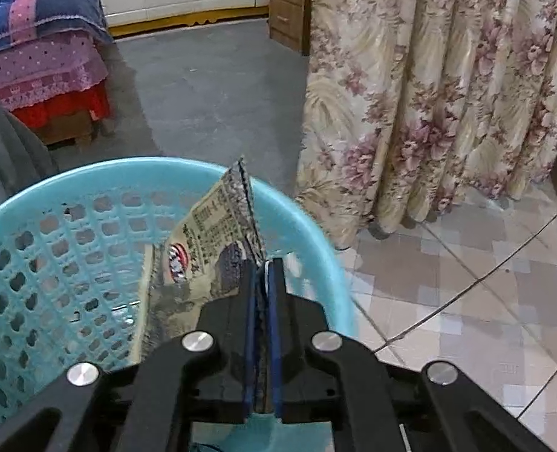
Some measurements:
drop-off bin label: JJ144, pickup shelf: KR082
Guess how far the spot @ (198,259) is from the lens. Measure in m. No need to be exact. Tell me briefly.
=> From the lens, the spot @ (198,259) is about 0.17 m away.
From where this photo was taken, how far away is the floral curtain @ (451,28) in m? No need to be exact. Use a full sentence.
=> The distance from the camera to the floral curtain @ (451,28) is 0.53 m.
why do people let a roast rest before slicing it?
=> resting helps the meat hold on to its juices when it's cut.
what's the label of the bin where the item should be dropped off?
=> the drop-off bin label is JJ144.
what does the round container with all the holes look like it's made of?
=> it looks like it's made of plastic.
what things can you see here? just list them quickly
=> blue basket, khaki printed item, black gripper, floral curtain, tiled floor
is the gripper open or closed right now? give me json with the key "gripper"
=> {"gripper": "closed"}
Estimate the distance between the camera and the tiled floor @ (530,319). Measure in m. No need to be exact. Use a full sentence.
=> The camera is separated from the tiled floor @ (530,319) by 0.73 m.
